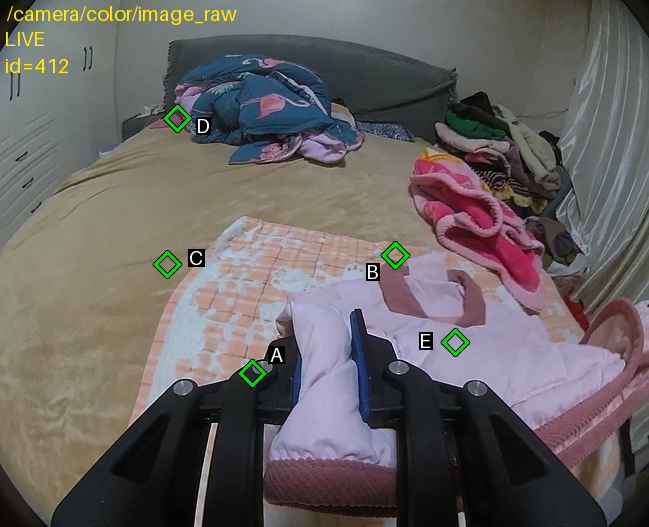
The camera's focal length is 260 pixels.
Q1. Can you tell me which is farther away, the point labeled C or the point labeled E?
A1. the point labeled C

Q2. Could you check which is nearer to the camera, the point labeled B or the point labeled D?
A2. the point labeled B

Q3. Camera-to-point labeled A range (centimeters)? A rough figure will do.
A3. 8cm

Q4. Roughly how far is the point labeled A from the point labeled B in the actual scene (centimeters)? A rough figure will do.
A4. 54cm

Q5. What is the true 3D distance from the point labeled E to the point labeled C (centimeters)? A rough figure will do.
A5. 51cm

